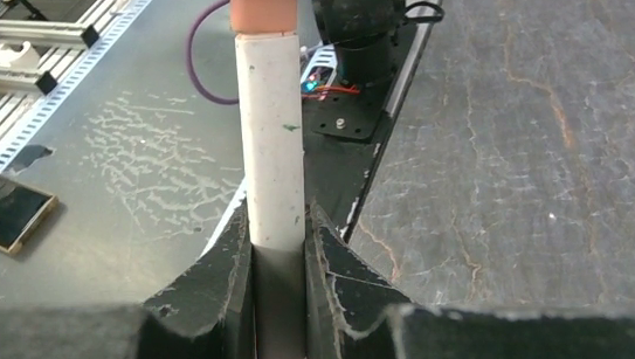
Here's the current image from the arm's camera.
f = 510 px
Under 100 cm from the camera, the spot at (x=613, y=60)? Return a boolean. True
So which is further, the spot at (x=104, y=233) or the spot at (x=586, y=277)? spot at (x=104, y=233)
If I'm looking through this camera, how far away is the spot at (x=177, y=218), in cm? 52.3
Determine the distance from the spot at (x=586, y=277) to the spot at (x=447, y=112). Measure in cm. 20.9
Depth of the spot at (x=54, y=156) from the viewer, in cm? 62.6
